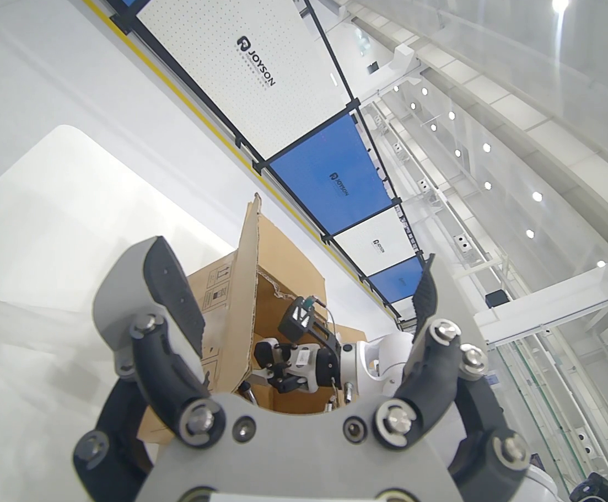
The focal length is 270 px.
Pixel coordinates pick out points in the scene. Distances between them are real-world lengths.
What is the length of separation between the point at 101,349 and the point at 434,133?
8.62 metres

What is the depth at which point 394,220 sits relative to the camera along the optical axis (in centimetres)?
348.6

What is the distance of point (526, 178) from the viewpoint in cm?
534.6

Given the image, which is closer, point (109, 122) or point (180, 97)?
point (109, 122)

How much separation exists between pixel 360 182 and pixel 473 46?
509.3cm

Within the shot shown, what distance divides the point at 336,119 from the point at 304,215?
1192 mm

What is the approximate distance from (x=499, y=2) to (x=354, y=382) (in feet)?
22.15

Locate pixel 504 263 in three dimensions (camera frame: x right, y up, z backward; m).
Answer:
(4.595, -0.302, -5.979)

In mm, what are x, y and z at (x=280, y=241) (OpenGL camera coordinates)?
(-48, 21, -554)

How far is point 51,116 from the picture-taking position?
1.00 m

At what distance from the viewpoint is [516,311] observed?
4.78 meters

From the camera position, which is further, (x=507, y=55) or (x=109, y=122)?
(x=507, y=55)

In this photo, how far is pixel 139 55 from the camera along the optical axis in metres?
1.70

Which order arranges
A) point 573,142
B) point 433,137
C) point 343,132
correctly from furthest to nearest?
1. point 433,137
2. point 573,142
3. point 343,132

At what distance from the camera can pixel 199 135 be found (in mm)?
1982

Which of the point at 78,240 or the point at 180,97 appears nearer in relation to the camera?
the point at 78,240

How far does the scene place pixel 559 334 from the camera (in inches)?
215.82

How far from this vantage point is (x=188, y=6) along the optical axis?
5.441 feet

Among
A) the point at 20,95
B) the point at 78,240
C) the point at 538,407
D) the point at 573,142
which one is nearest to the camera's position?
the point at 78,240

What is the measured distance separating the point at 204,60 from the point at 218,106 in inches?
13.75

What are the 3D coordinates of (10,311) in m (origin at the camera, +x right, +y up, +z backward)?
(-0.325, -0.068, -0.267)

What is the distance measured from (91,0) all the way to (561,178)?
7098 mm

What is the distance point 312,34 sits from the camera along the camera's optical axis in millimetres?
1940
